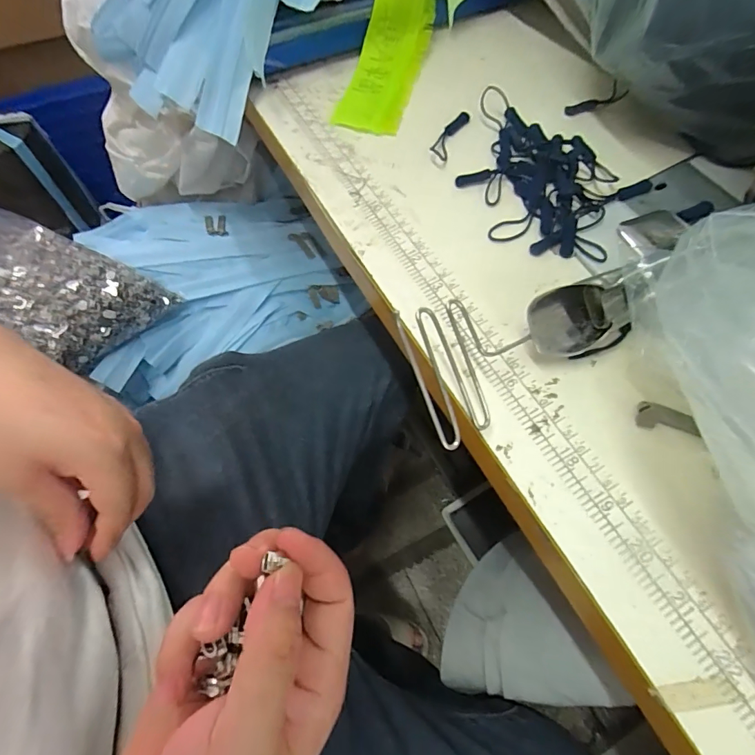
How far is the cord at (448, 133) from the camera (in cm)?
32.1
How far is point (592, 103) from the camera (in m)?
0.320
